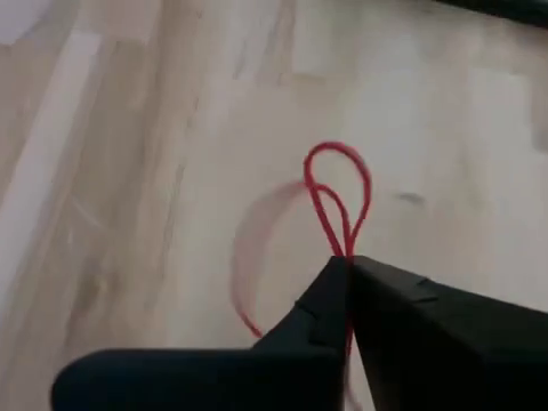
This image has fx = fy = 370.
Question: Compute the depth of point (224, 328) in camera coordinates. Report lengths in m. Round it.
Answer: 0.18m

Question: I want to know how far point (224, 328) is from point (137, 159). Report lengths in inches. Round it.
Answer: 4in

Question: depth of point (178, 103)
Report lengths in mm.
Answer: 221mm

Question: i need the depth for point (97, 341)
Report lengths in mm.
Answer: 174mm

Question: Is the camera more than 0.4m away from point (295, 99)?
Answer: Nope

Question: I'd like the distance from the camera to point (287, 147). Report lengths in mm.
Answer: 220mm

